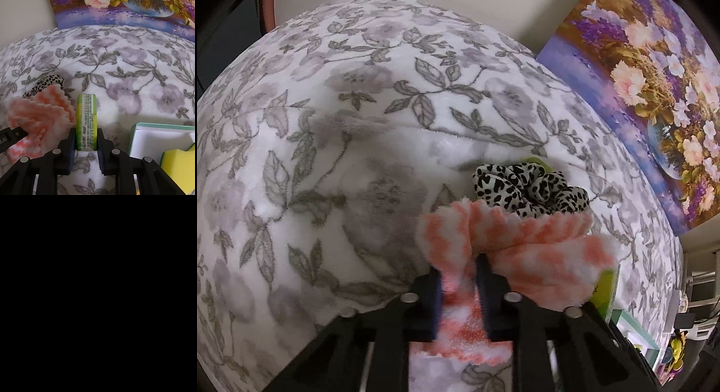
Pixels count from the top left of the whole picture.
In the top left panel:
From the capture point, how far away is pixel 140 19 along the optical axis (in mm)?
250

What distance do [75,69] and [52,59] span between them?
3.20 inches

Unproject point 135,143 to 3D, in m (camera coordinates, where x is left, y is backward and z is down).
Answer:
(-0.052, -0.130, 0.061)

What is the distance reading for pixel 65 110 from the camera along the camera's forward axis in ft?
0.398

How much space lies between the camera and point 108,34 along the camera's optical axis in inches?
10.07

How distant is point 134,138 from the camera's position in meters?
0.134

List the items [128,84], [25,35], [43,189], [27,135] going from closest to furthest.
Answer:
[43,189], [27,135], [128,84], [25,35]

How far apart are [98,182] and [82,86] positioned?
0.156 metres

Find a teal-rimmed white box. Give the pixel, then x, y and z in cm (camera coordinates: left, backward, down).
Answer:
(161, 128), at (-8.7, -12.1, 4.0)

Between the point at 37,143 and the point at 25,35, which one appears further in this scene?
the point at 25,35

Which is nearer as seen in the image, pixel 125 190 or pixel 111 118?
pixel 125 190

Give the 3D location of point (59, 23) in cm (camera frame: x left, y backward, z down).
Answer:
(12.1, -29.3, -26.0)

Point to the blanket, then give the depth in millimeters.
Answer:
(135,77), 181 millimeters

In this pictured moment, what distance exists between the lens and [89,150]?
0.095 meters

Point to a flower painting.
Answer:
(131, 4)

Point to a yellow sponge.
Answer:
[187,163]

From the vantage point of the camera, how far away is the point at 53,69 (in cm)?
21.5

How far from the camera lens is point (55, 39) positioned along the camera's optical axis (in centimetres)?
27.8

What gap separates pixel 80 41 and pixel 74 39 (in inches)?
0.96

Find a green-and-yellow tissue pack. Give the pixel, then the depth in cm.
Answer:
(86, 119), 10.7 cm

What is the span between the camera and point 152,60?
19.2 cm

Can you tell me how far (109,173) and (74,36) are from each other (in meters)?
0.320
